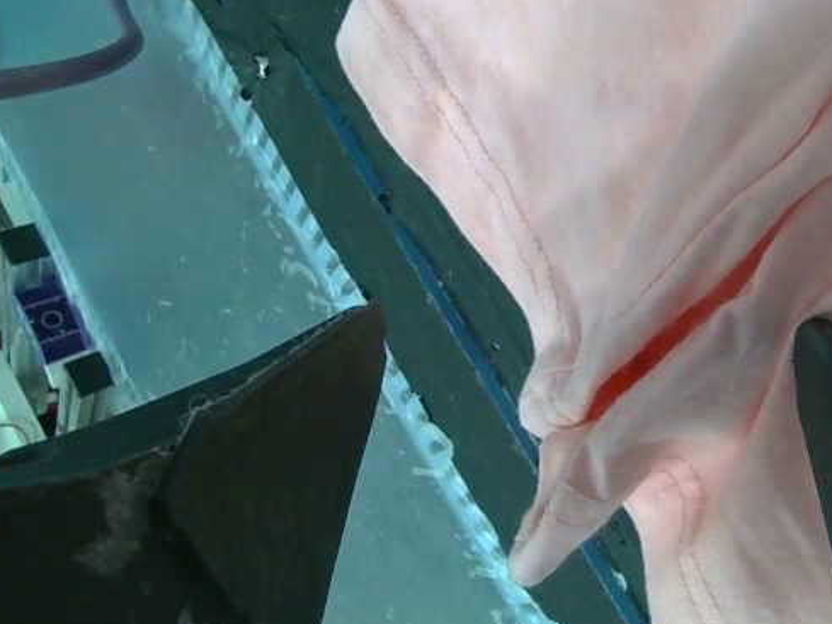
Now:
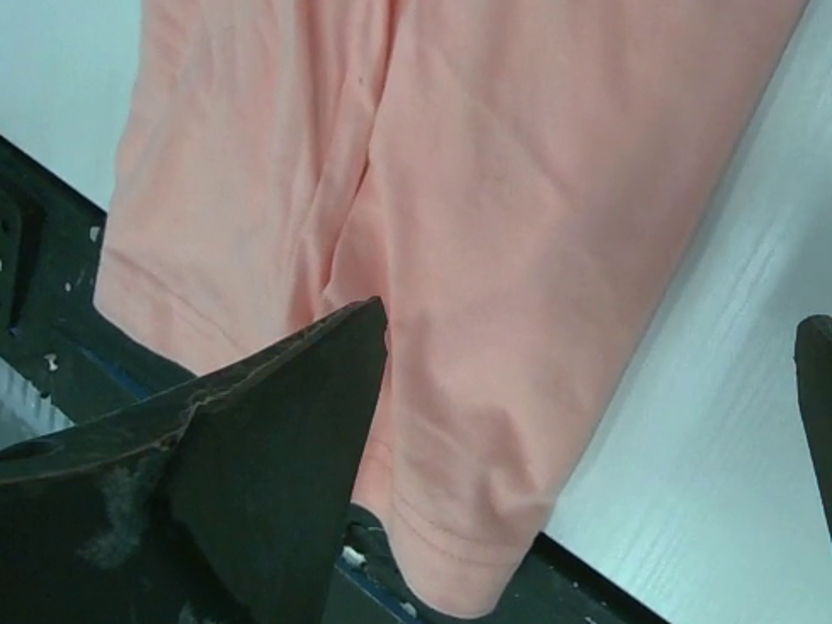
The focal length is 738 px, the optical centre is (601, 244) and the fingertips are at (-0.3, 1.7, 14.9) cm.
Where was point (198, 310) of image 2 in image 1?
[481, 138]
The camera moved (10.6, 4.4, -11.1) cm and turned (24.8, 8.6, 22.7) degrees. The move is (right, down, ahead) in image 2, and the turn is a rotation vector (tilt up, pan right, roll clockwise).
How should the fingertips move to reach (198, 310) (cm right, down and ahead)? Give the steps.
Same point in image 1: (481, 138)
Lens distortion: small
Without the rotation = (481, 138) rotated by (-24.8, -8.6, -22.7) degrees = (388, 543)
Disparity in y = 543 - 310 = 233 px
Pixels from centre = 543 - 244 = 299 px
Depth = (focal length * move down - pixels from centre * move ahead) / disparity = (738 * 4.4 - 299 * (-11.1)) / 233 = (3247.2 - (-3318.9)) / 233 = 6566.1 / 233 = 28.2 cm
Right of the camera: about -15.6 cm
Down from the camera: about 2.5 cm
From the fingertips = (right, down, depth) - fingertips = (-15.6, 2.5, 28.2) - (-0.3, 1.7, 14.9) = (-15.3, 0.8, 13.3) cm
If I closed now, would that point be between the fingertips? no
